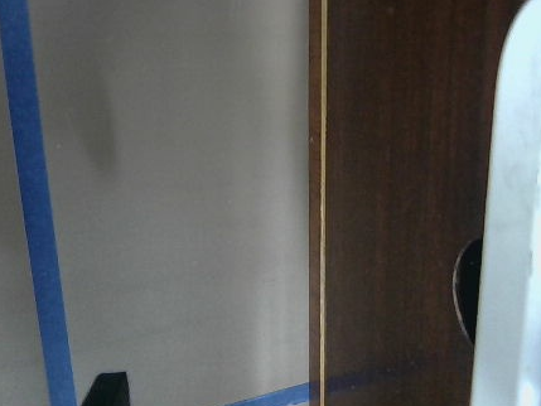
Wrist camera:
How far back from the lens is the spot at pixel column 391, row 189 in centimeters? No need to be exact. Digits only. 22
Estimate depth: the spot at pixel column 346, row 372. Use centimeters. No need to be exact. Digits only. 26
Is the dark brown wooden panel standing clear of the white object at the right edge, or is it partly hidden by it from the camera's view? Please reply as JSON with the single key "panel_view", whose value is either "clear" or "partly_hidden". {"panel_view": "partly_hidden"}
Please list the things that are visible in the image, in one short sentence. The image shows a pale grey surface, strips of blue tape, a dark brown wooden panel with a dark rounded opening, a blurred white object and a small black object.
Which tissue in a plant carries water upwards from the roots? Xylem
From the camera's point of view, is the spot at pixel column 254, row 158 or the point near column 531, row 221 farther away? spot at pixel column 254, row 158
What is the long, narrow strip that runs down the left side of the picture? A strip of blue tape
